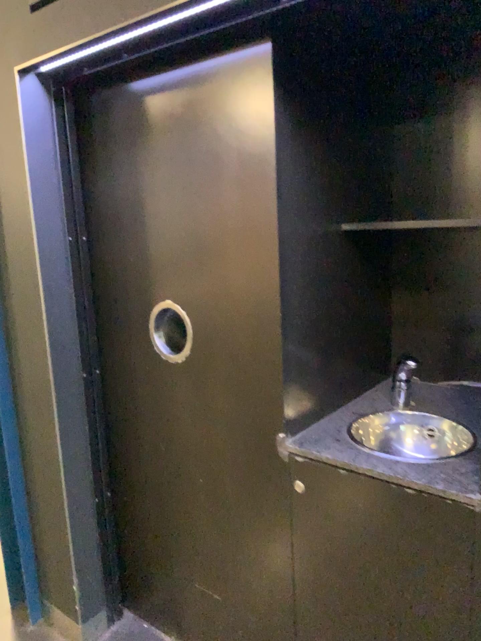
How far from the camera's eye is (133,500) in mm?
1867

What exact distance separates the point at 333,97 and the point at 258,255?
19.6 inches

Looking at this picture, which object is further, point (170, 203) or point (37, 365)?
point (37, 365)

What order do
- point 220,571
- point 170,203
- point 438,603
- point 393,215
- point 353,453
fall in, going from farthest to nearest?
point 393,215, point 220,571, point 170,203, point 353,453, point 438,603

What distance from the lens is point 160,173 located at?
152 centimetres

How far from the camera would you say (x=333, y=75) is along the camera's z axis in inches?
56.7

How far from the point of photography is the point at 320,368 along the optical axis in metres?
1.50

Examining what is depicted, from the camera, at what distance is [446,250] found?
171 centimetres

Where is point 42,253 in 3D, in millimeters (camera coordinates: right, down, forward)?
(-597, -184, 1626)

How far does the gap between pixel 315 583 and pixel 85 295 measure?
3.64ft

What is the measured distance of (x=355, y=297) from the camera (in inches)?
64.5

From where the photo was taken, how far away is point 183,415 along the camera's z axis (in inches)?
64.3

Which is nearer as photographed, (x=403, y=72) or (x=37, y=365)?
(x=403, y=72)

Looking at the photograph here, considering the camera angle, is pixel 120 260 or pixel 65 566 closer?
pixel 120 260

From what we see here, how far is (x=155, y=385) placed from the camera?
1689mm

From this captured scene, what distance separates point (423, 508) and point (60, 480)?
114 cm

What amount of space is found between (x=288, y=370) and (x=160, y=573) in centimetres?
96

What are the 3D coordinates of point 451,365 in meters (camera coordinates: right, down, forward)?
(0.70, 0.17, 1.77)

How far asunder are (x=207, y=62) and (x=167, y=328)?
0.76 metres

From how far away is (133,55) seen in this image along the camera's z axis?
1.35m

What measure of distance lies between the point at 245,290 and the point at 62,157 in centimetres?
72

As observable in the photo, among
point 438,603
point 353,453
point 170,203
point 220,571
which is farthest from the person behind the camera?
point 220,571

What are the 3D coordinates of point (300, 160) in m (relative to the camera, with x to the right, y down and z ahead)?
(0.15, -0.38, 1.33)
